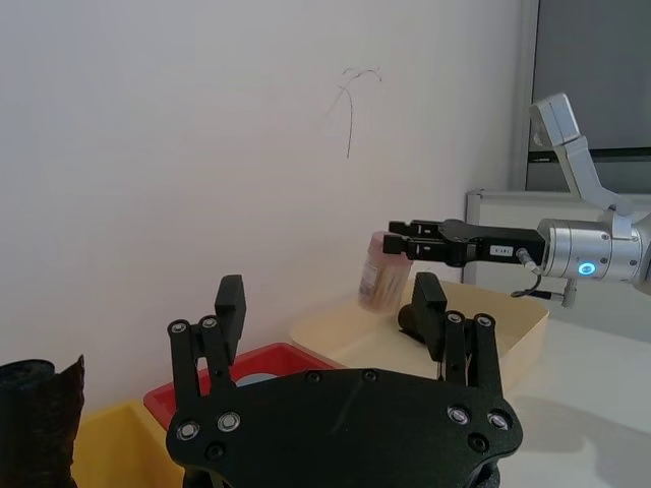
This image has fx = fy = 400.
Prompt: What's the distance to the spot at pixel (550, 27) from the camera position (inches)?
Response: Roughly 39.4 in from the viewpoint.

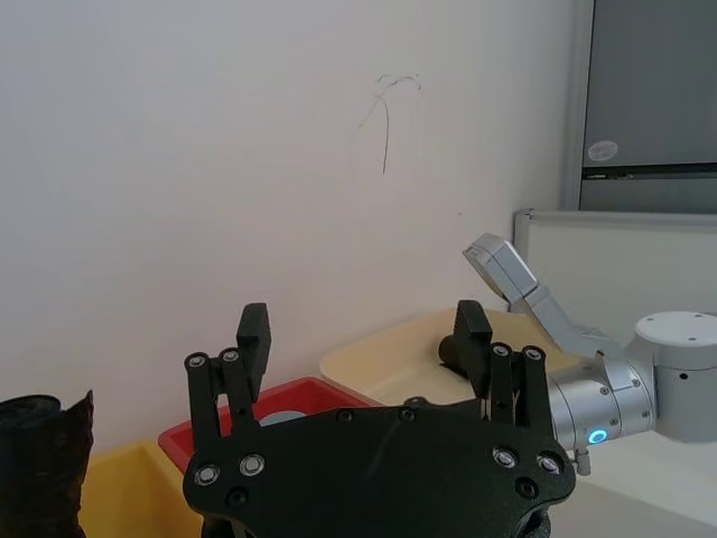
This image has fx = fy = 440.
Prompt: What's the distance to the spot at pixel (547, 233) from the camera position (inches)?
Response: Roughly 36.6 in from the viewpoint.

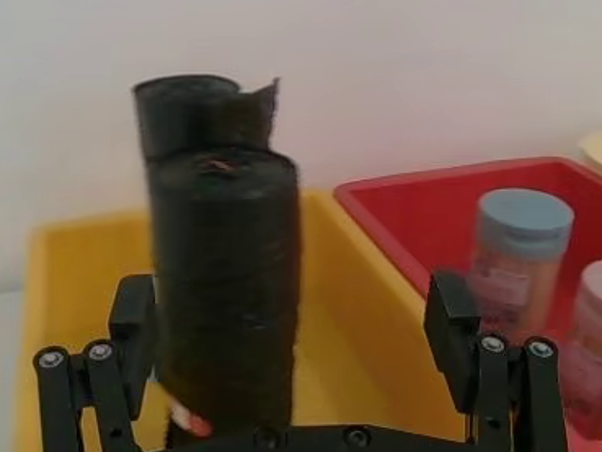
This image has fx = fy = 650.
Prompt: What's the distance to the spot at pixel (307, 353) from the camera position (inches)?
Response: Roughly 14.7 in from the viewpoint.

